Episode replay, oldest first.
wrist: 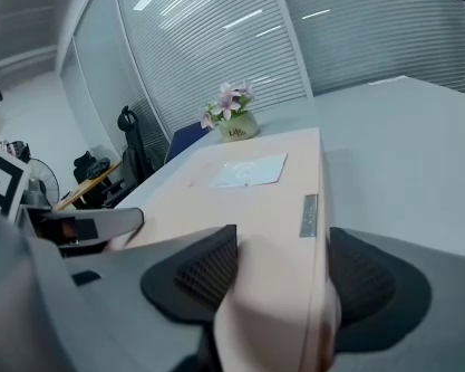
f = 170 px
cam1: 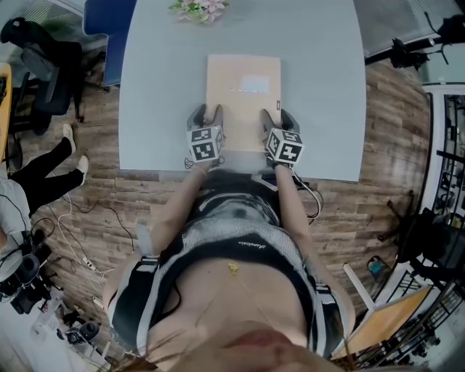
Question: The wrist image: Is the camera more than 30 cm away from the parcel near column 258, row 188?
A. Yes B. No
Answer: B.

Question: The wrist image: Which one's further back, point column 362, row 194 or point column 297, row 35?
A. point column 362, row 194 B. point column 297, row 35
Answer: B.

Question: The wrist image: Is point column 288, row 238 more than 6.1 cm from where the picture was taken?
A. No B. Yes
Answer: B.

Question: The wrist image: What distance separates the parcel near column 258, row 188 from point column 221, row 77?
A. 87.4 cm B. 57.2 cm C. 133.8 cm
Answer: A.

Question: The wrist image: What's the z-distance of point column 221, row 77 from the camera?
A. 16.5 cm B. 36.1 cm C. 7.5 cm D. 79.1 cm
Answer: D.

